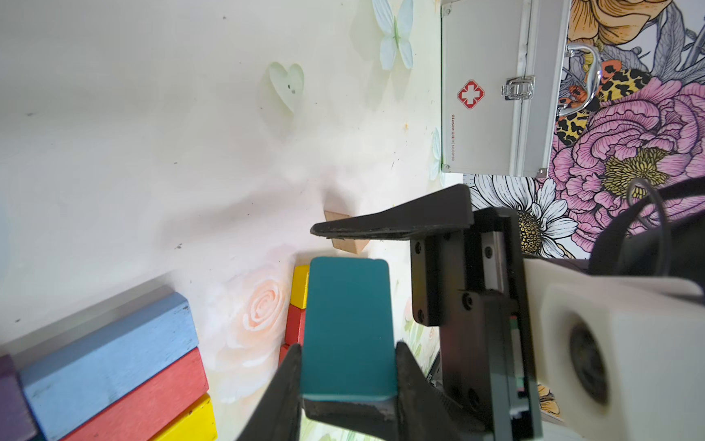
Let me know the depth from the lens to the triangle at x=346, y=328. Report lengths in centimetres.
10.0 cm
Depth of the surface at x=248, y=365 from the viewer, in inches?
8.2 in
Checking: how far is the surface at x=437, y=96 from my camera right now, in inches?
17.5 in
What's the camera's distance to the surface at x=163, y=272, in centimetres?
15.1 cm
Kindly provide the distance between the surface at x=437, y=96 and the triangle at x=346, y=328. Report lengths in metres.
0.437 m
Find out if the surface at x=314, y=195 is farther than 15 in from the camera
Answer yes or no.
no
